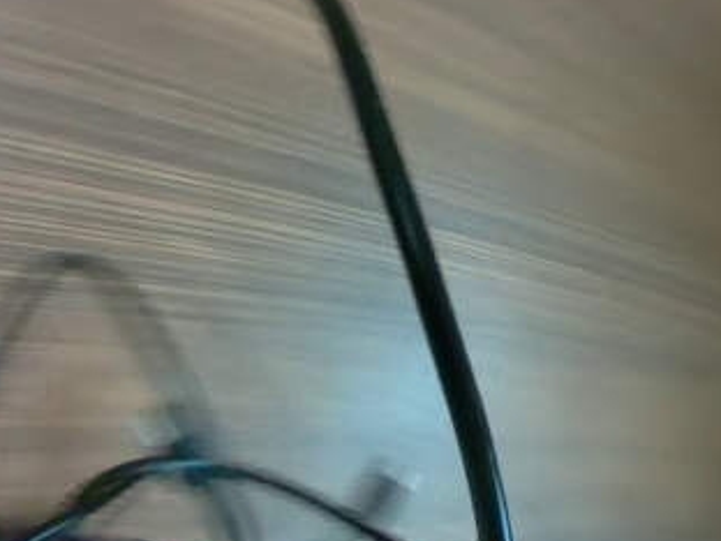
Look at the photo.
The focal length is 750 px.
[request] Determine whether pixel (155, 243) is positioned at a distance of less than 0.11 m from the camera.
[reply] No.
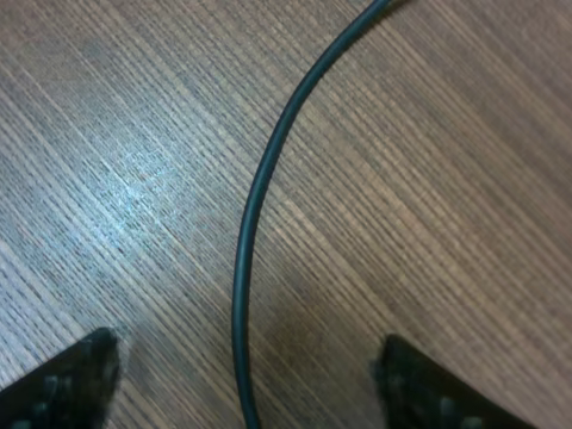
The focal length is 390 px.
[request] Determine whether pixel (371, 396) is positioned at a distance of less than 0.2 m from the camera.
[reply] Yes.
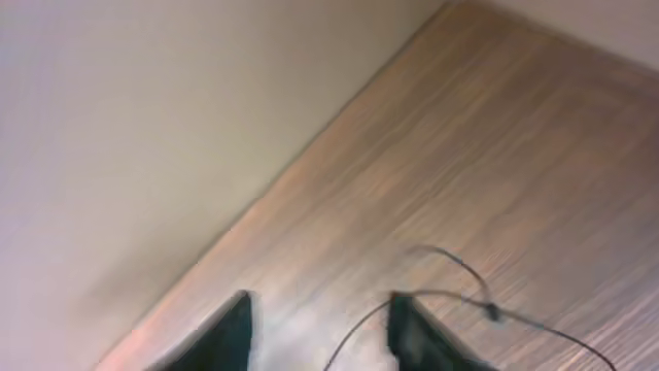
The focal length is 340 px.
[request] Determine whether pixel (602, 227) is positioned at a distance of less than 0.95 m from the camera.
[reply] Yes.
